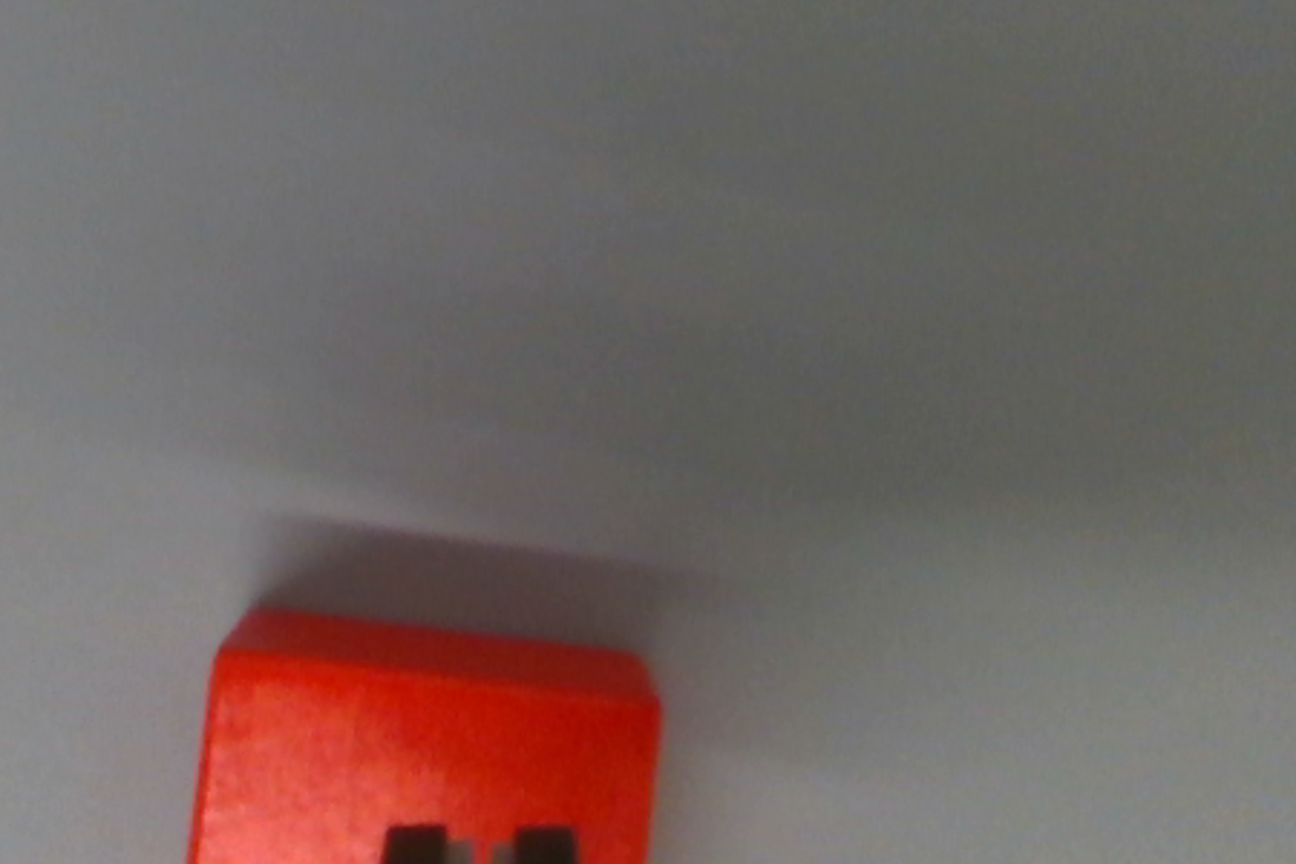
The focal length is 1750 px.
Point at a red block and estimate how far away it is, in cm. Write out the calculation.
Position in the image: (349, 730)
Edge pixels: (200, 782), (646, 835)
Size in the image = √((646 - 200)² + (835 - 782)²) = 449 px
Actual size ≈ 4.3 cm
Distance from the camera = focal length · actual size / size in the image = 1750 · 4.3 / 449 = 16.8 cm
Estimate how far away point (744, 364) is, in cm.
19.1
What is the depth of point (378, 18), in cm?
19.0
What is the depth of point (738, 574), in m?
0.192
